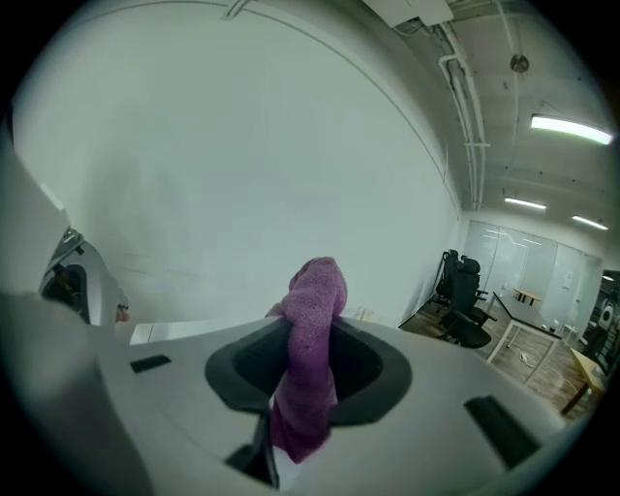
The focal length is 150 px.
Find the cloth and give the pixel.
column 313, row 358

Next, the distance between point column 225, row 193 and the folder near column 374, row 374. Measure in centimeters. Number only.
Not in view.

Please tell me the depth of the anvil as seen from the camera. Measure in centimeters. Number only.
Not found.

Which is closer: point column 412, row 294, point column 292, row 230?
point column 292, row 230

